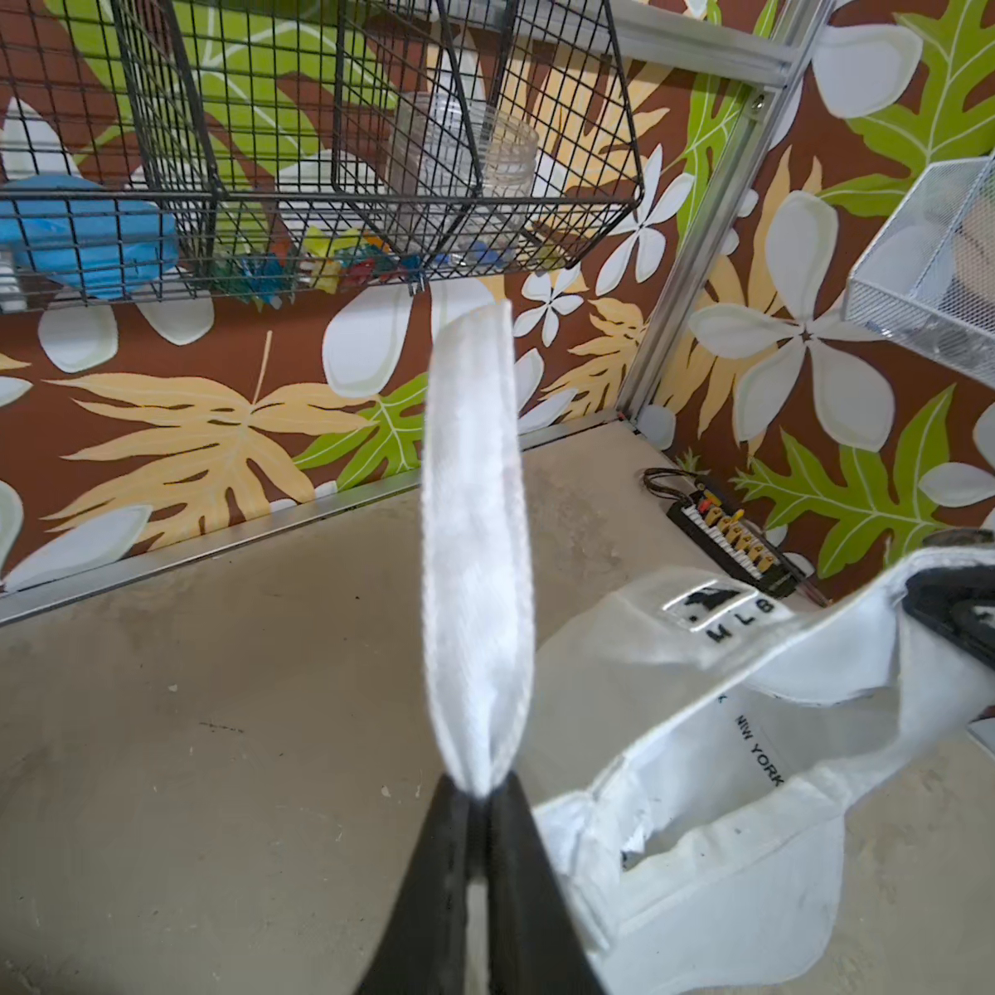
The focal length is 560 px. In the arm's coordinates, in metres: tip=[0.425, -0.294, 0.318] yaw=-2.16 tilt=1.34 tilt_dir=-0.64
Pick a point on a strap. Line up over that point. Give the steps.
Strap: at (477, 561)
Where the gripper would land: (482, 805)
Error right in the picture ≈ -0.009 m
Error up in the picture ≈ 0.016 m
Picture right, in the arm's axes = (cos(yaw), sin(yaw)) = (cos(-2.16), sin(-2.16)) = (-0.556, -0.831)
Picture up, in the arm's axes = (-sin(yaw), cos(yaw)) = (0.831, -0.556)
Move = error right × picture right + error up × picture up = -0.009 × (-0.556, -0.831) + 0.016 × (0.831, -0.556) = (0.018, -0.001) m
Target = tip + move = (0.425, -0.294) + (0.018, -0.001) = (0.443, -0.295) m
Length of the move = √(0.018² + (-0.001)²) = 0.018 m
Lined up already (within 0.02 m)? 0.018 < 0.02, so yes
